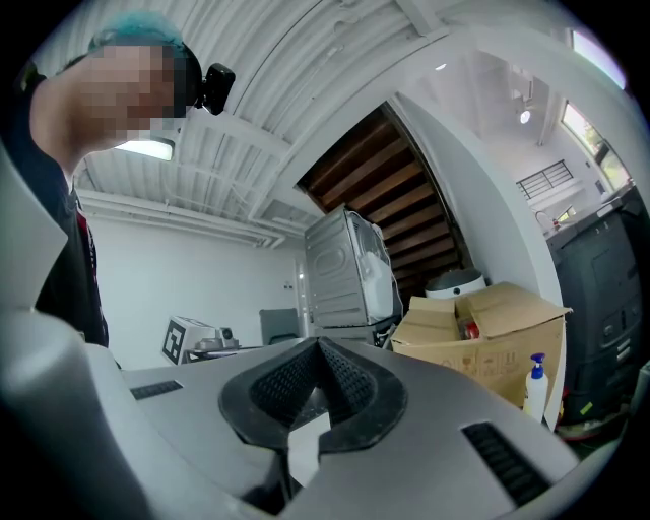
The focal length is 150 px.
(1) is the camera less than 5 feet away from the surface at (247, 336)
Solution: nope
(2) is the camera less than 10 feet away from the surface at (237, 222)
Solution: yep
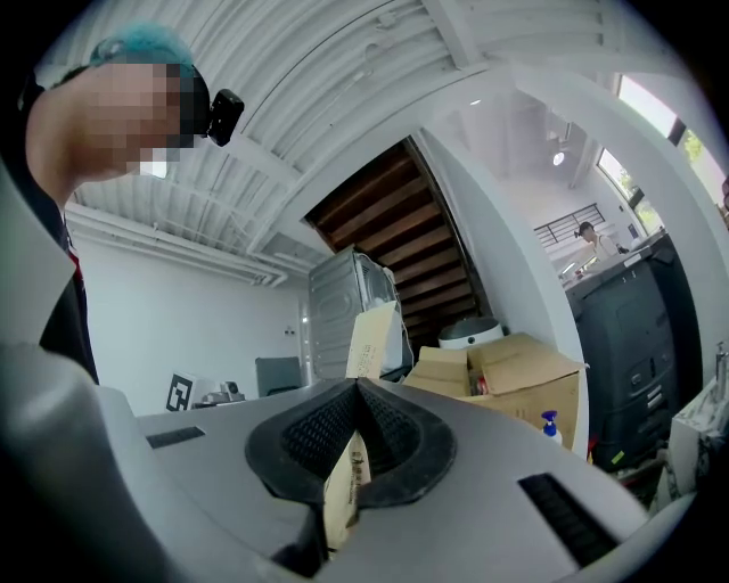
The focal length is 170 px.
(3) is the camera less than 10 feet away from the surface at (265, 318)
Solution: yep
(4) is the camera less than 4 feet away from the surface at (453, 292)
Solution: nope
